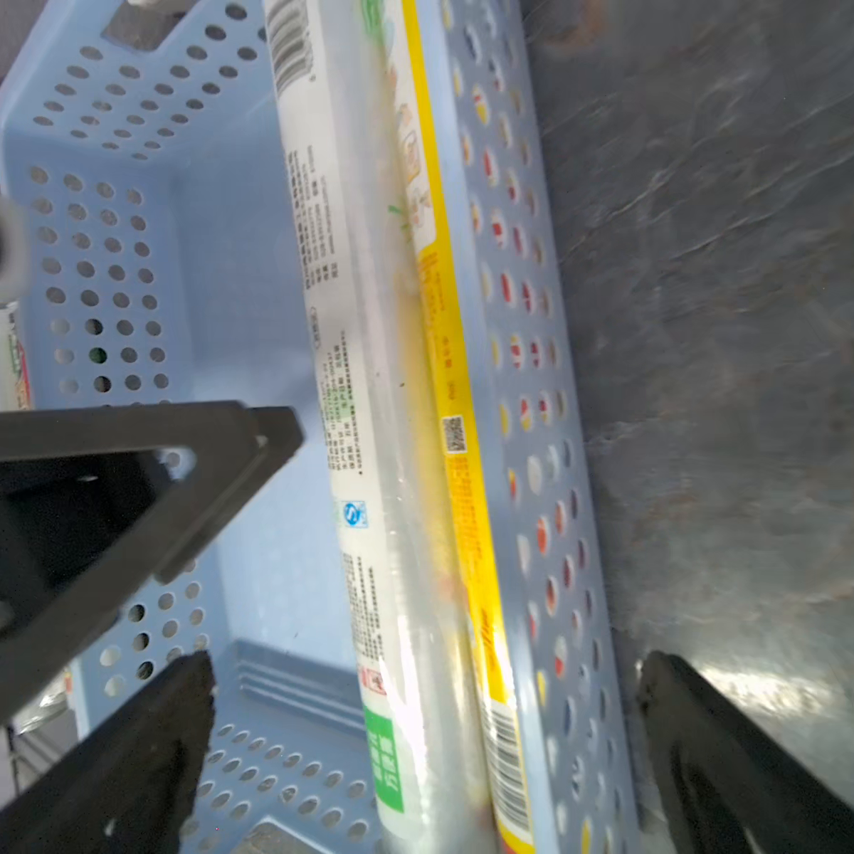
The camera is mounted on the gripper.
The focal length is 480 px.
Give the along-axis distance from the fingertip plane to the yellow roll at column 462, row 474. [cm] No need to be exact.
Approximately 6 centimetres
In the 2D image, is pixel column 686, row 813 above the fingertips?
No
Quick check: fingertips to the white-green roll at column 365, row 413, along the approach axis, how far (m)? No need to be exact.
Approximately 0.08 metres
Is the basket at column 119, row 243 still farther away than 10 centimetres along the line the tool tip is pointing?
Yes
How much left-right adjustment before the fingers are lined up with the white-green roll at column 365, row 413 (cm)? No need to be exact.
2 centimetres left
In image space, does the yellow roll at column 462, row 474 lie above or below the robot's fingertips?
Above
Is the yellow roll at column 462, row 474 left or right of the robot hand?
Right
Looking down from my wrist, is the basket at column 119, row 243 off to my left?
Yes
